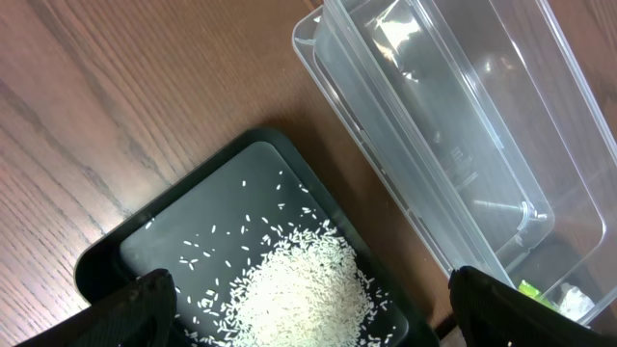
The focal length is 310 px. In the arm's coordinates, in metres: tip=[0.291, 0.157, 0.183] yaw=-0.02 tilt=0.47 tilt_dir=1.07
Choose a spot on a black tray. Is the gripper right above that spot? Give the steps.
Black tray: at (260, 159)
Where the gripper would land: (260, 203)
Error right in the picture ≈ -0.001 m
Error up in the picture ≈ 0.040 m
Picture right, in the arm's axes = (cos(yaw), sin(yaw)) = (cos(-0.02), sin(-0.02)) = (1.000, -0.020)
Picture up, in the arm's axes = (-sin(yaw), cos(yaw)) = (0.020, 1.000)
Move = error right × picture right + error up × picture up = -0.001 × (1.000, -0.020) + 0.040 × (0.020, 1.000) = (0.000, 0.040) m
Goal = tip + move = (0.291, 0.157) + (0.000, 0.040) = (0.291, 0.197) m
Distance to move = √(0.000² + 0.040²) = 0.040 m
Lined up (within 0.02 m)? 0.040 ≥ 0.02, so no
